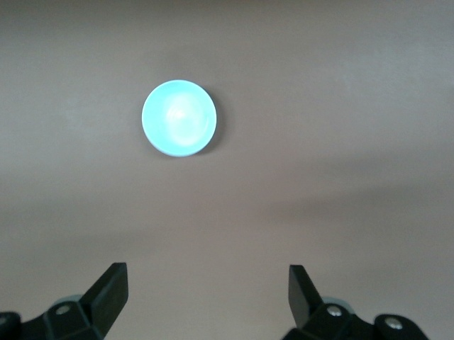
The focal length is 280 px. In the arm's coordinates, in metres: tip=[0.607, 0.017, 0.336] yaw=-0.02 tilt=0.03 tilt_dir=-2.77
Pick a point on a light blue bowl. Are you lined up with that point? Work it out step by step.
Light blue bowl: at (179, 112)
Spot straight below the gripper: (226, 180)
Offset right in the picture: about -0.078 m
Offset up in the picture: about 0.119 m
Picture right, in the arm's axes = (cos(yaw), sin(yaw)) = (cos(-0.02), sin(-0.02)) = (1.000, -0.020)
Picture up, in the arm's axes = (-sin(yaw), cos(yaw)) = (0.020, 1.000)
Move = offset right * picture right + offset up * picture up = -0.078 * (1.000, -0.020) + 0.119 * (0.020, 1.000) = (-0.076, 0.121) m
Target = tip + move = (0.607, 0.017) + (-0.076, 0.121) = (0.531, 0.138) m
Distance to move = sqrt((-0.076)^2 + 0.121^2) = 0.143 m
Lined up (within 0.02 m)? 0.143 >= 0.02, so no
